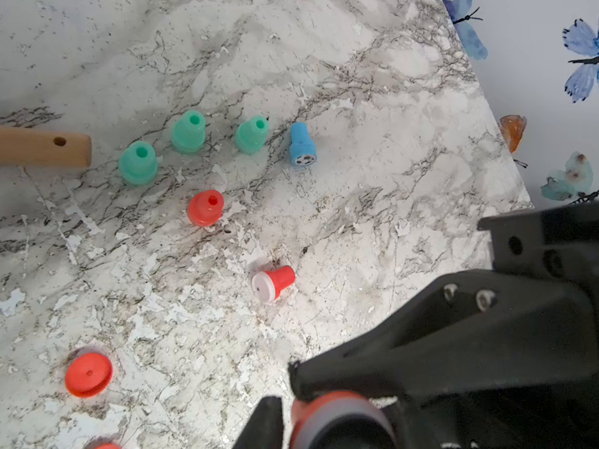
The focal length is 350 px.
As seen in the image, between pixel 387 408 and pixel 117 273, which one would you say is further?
pixel 117 273

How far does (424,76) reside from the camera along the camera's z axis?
489 mm

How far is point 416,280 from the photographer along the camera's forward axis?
1.366 ft

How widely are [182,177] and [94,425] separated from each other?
0.588 feet

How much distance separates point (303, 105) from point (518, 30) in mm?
425

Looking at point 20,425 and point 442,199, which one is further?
point 442,199

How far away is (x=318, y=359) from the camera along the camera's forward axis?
0.12m

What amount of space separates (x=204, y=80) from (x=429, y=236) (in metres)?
0.31

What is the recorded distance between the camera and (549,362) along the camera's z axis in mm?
79

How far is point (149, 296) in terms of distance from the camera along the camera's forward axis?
0.944 feet

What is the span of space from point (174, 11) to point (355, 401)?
14.08 inches

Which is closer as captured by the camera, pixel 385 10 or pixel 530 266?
pixel 530 266

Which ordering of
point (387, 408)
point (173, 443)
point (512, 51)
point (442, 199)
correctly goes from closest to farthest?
1. point (387, 408)
2. point (173, 443)
3. point (442, 199)
4. point (512, 51)

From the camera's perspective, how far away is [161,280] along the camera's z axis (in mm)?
293

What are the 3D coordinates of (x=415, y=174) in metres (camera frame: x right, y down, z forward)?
(0.153, -0.062, 0.446)

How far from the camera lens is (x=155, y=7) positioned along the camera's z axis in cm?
32.5

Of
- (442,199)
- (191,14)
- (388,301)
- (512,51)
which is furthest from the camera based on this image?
(512,51)

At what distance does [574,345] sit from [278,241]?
278 millimetres

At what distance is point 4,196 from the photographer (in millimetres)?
259

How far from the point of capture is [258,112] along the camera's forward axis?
14.02 inches

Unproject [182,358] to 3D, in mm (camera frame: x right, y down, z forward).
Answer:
(-90, 98, 291)

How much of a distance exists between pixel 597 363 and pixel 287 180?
0.986ft

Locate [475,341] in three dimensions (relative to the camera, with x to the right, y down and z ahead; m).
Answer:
(0.042, 0.026, 0.082)
